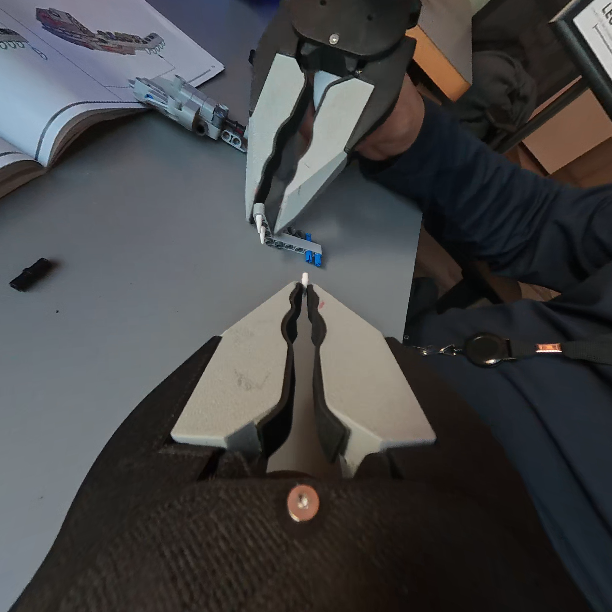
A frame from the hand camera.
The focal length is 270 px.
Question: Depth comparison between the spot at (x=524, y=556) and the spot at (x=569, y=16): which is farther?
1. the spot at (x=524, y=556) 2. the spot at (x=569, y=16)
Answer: 2

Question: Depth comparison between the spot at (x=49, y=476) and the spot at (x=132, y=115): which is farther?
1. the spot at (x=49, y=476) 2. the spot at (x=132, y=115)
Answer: 2

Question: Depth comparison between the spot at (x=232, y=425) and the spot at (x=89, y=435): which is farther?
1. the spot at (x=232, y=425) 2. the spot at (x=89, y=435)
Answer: 2

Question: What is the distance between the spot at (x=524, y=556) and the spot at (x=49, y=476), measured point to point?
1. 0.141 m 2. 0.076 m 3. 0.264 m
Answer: 1

